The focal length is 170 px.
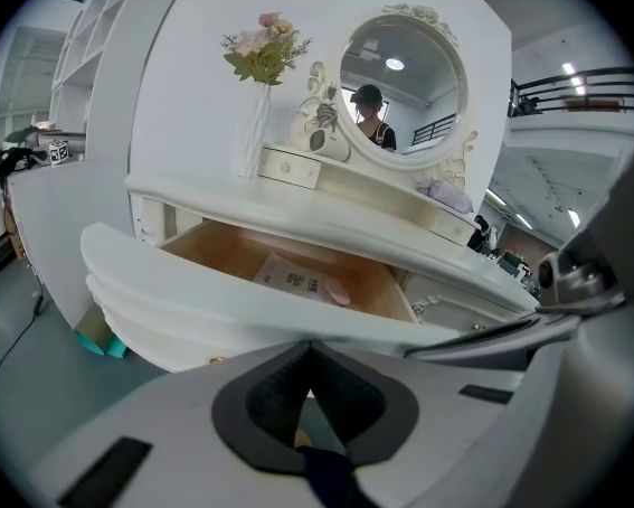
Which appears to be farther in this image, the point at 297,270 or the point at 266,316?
the point at 297,270

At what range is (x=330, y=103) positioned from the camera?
36.9 cm

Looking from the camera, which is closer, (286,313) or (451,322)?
(286,313)

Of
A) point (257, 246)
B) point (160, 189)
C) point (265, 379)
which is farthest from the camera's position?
point (257, 246)

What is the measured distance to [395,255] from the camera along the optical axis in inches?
7.87

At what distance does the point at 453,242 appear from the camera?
45.9 centimetres

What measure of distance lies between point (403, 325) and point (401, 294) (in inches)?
3.77

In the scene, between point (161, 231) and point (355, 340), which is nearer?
point (355, 340)

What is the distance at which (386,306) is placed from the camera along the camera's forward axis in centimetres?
23.1

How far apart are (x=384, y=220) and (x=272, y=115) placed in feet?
1.572

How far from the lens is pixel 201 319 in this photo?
0.097 meters

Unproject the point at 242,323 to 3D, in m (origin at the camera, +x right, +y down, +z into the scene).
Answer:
(-0.049, 0.046, 0.100)

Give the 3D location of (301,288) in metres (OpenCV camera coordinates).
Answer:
(-0.026, 0.057, 0.274)

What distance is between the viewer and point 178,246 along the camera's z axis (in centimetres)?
16.9

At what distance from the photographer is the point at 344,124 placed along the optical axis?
437 mm

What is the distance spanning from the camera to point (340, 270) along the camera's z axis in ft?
1.137

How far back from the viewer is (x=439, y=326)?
0.261m

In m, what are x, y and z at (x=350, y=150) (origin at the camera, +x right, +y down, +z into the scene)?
(0.100, -0.298, 0.438)

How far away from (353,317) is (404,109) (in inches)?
26.11

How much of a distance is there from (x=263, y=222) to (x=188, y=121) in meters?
0.677

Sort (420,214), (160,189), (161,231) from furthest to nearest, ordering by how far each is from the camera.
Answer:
1. (420,214)
2. (161,231)
3. (160,189)

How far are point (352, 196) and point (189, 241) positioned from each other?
47.2 cm

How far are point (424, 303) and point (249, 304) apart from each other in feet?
0.869
